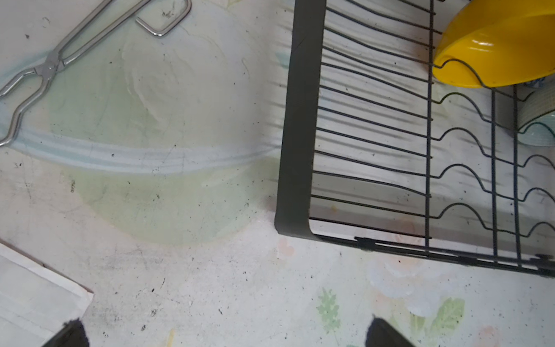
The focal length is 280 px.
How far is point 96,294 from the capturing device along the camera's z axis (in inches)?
7.09

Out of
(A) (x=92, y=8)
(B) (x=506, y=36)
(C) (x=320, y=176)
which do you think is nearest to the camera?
(A) (x=92, y=8)

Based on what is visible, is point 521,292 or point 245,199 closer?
point 245,199

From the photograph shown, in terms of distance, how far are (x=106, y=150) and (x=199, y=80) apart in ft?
0.296

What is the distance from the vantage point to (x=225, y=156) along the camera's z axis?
0.233 meters

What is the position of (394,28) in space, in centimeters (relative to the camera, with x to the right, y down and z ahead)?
(11.8, -14.1, 32.4)

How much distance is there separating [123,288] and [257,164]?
13.7 cm

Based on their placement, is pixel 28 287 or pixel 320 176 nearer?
pixel 28 287

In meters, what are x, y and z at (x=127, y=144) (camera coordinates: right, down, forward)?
(-0.114, -0.021, 0.200)

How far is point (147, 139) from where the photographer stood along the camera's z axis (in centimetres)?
20.6

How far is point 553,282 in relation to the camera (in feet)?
1.321

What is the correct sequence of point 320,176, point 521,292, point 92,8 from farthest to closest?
point 521,292 > point 320,176 > point 92,8

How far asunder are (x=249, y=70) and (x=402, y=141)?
0.572 feet

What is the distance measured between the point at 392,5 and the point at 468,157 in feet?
0.582

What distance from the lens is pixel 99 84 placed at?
0.195 m

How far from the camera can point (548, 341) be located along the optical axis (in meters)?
0.386

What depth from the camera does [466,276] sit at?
34.1 centimetres

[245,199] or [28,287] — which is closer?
[28,287]

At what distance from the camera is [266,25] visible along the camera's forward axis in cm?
26.5

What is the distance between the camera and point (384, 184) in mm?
302

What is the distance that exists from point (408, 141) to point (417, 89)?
56 millimetres

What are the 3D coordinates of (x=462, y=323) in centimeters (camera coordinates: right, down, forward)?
(18.6, 14.5, 33.1)

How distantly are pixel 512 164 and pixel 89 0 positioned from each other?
44.2cm
